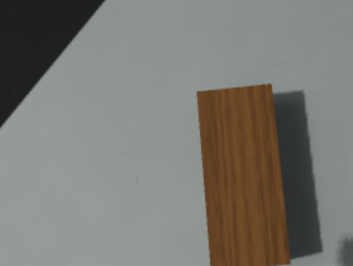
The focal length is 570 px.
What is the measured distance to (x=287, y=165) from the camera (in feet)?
1.00

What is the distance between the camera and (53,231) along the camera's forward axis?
0.32m

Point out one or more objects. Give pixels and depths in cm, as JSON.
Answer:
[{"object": "block", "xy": [242, 179], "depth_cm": 27.1}]

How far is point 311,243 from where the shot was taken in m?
0.30

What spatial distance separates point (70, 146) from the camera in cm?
33.0

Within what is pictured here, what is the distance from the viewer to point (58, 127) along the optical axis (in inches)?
13.11

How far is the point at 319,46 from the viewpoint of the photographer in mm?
313
